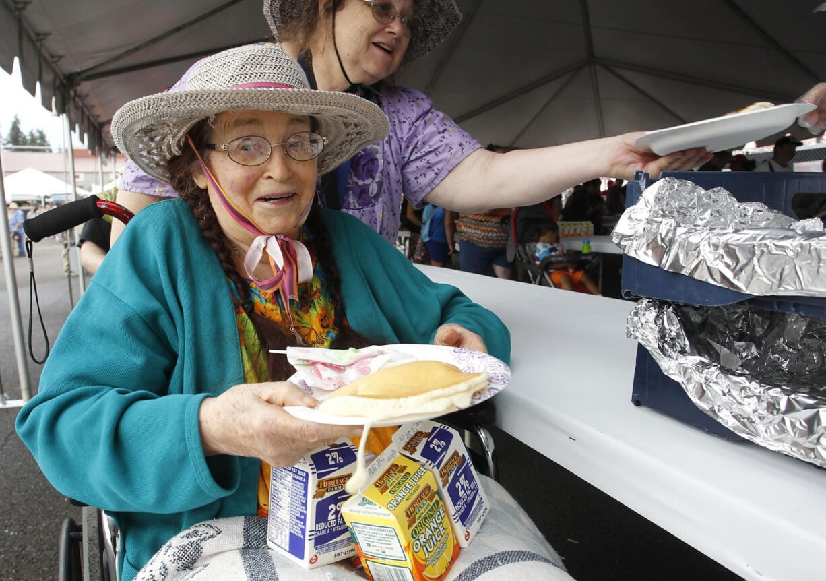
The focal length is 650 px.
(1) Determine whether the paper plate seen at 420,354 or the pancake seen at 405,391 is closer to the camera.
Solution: the pancake
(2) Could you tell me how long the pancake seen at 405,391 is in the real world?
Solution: 146 millimetres
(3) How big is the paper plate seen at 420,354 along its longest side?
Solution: 236 millimetres
